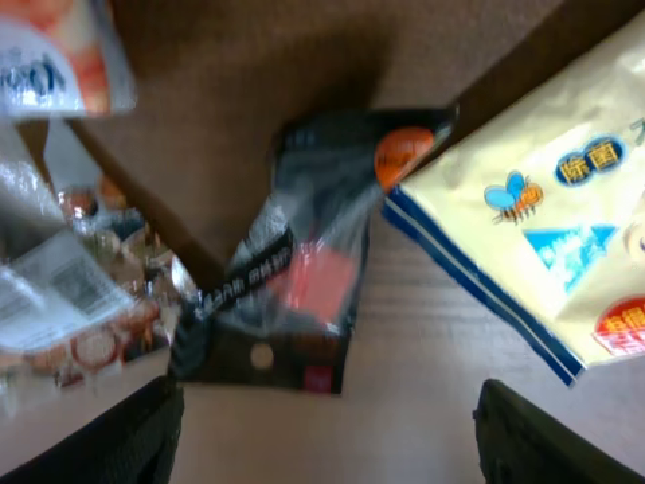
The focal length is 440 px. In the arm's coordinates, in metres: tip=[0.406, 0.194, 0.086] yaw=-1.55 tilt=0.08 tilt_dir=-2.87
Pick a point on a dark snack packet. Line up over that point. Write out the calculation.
Dark snack packet: pixel (290, 291)
Spot straight below the gripper: (324, 266)
Error right in the picture ≈ -0.011 m
Error up in the picture ≈ -0.011 m
Picture right, in the arm's axes = (cos(yaw), sin(yaw)) = (cos(-1.55), sin(-1.55)) = (0.021, -1.000)
Picture up, in the arm's axes = (-sin(yaw), cos(yaw)) = (1.000, 0.021)
Move = error right * picture right + error up * picture up = -0.011 * (0.021, -1.000) + (-0.011) * (1.000, 0.021) = (-0.011, 0.011) m
Target = tip + move = (0.406, 0.194) + (-0.011, 0.011) = (0.395, 0.205) m
Length of the move = sqrt((-0.011)^2 + 0.011^2) = 0.016 m
Already lined up (within 0.02 m)? 0.016 < 0.02, so yes
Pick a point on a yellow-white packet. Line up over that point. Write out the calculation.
Yellow-white packet: pixel (599, 202)
Spot straight below the gripper: (324, 266)
Error right in the picture ≈ 0.093 m
Error up in the picture ≈ 0.017 m
Picture right, in the arm's axes = (cos(yaw), sin(yaw)) = (cos(-1.55), sin(-1.55)) = (0.021, -1.000)
Picture up, in the arm's axes = (-sin(yaw), cos(yaw)) = (1.000, 0.021)
Move = error right * picture right + error up * picture up = 0.093 * (0.021, -1.000) + 0.017 * (1.000, 0.021) = (0.019, -0.093) m
Target = tip + move = (0.406, 0.194) + (0.019, -0.093) = (0.425, 0.101) m
Length of the move = sqrt(0.019^2 + (-0.093)^2) = 0.095 m
Already lined up (within 0.02 m)? 0.095 >= 0.02, so no
